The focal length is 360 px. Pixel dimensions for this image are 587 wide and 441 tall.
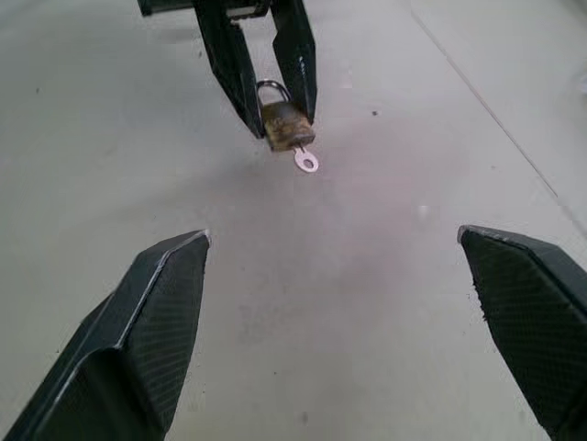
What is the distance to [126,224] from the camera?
0.563 ft

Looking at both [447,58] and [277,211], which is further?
[447,58]

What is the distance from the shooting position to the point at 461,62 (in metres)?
0.293

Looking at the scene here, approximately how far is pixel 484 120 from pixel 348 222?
153mm

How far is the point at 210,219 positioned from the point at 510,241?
0.135 metres

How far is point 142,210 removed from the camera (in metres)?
0.177

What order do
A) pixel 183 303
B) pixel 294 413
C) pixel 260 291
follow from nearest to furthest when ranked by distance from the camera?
pixel 183 303, pixel 294 413, pixel 260 291

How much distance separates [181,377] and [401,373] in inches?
4.11

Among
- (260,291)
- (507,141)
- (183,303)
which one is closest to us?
(183,303)

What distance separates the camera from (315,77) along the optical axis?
0.174m

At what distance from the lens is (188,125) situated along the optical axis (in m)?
0.197

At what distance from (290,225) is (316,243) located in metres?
0.017

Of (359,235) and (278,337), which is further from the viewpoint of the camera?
(359,235)

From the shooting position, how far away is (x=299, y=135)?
16.7 centimetres

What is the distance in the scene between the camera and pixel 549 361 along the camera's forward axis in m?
0.066

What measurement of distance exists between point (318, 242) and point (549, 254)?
0.407 feet

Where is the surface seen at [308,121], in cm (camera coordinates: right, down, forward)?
(0.9, -4.7, 17.3)

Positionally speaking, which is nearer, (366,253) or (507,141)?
(366,253)

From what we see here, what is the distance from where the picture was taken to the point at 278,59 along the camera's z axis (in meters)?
0.186

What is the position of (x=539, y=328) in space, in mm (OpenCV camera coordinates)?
(48, 21, 68)

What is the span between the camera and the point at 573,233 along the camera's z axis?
0.236m

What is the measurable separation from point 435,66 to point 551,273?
0.857 feet

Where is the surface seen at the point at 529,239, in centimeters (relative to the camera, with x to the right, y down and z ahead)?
(5.2, 0.4, 7.7)
